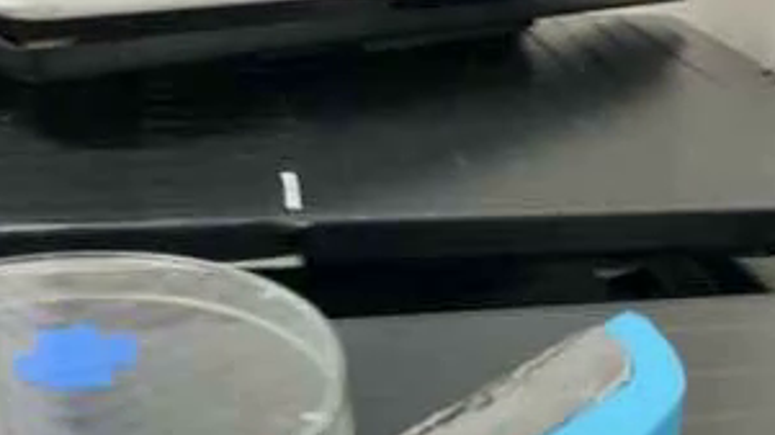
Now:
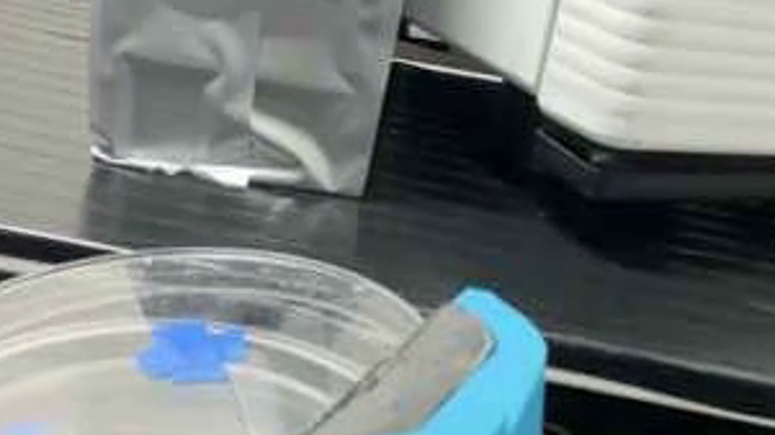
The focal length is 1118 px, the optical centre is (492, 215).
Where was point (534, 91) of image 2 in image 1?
out of view
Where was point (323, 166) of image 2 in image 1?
out of view
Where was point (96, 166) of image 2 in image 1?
out of view
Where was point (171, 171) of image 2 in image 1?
out of view
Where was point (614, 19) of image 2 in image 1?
out of view
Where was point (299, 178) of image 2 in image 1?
out of view
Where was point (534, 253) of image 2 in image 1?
out of view
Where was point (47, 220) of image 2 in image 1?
out of view
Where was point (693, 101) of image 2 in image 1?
out of view
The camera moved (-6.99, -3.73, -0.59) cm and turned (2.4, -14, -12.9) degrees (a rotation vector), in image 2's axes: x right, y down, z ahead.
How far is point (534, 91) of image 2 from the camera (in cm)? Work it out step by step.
Match in image 1: out of view, so can't triangulate
Depth by eye ~ 35.7 cm
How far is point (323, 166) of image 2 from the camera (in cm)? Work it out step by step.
Match in image 1: out of view, so can't triangulate
Depth by eye ~ 36.0 cm
